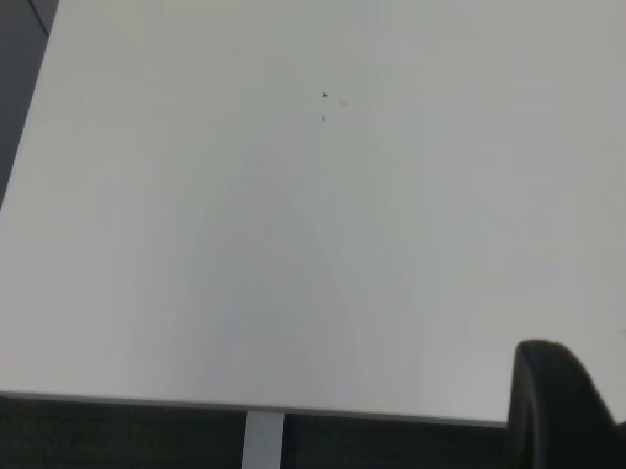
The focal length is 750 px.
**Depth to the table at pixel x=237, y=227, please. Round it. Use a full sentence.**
The camera sees the table at pixel x=237, y=227 at a depth of 52 centimeters.

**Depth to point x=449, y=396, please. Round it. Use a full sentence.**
The camera sees point x=449, y=396 at a depth of 47 centimeters.

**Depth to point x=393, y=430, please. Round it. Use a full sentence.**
The camera sees point x=393, y=430 at a depth of 131 centimeters.

